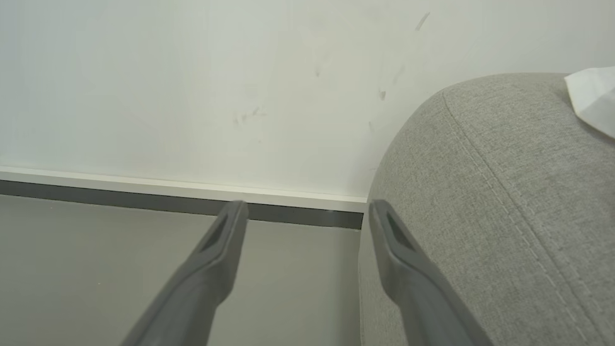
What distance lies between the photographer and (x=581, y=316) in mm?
87

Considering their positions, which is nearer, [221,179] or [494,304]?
[494,304]

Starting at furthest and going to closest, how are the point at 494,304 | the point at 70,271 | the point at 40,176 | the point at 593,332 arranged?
the point at 40,176
the point at 70,271
the point at 494,304
the point at 593,332

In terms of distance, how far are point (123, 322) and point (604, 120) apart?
1.694ft

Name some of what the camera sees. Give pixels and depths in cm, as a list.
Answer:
- seat [482, 215]: 14.0 cm

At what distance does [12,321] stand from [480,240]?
1.839 ft

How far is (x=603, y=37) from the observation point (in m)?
0.342

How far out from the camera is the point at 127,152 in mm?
506

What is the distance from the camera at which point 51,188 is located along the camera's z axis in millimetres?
563

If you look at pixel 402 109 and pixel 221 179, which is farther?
pixel 221 179

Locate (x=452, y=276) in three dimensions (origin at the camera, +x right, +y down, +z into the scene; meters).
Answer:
(0.069, 0.049, 0.138)

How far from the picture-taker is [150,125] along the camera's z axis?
47.5cm

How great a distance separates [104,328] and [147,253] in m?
0.126

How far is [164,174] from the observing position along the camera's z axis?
20.58 inches

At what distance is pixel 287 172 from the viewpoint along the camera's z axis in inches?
19.44

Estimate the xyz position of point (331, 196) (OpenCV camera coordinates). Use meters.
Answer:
(0.043, 0.038, 0.506)

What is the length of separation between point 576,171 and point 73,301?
0.560m

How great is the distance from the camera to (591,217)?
0.354ft
